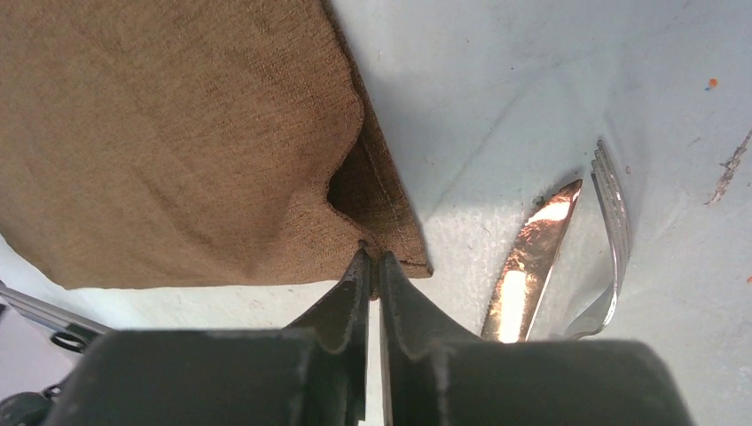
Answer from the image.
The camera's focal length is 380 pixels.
* **the cloth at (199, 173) approach depth from the fingertips:** 5.9 cm
* **required lateral move for the cloth:** left
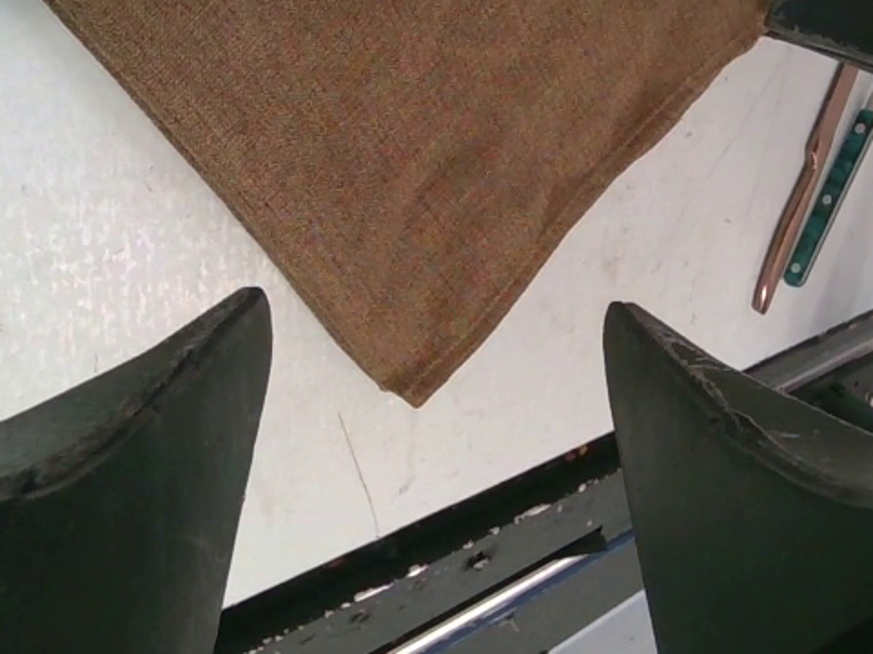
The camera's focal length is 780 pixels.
* **the brown-handled knife approach depth from the fingertips:** 23.5 cm
* **required lateral move for the brown-handled knife:** right
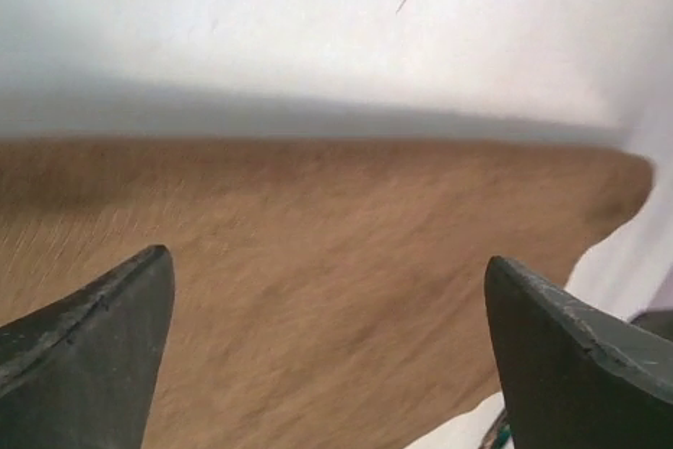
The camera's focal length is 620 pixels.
* **the fabric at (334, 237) approach depth from the fingertips:** 6.7 cm
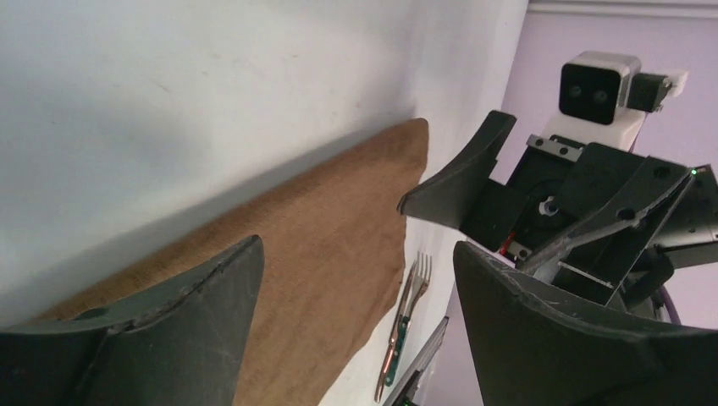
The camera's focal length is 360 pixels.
* **the fork at (422, 278) approach depth from the fingertips:** 17.9 cm
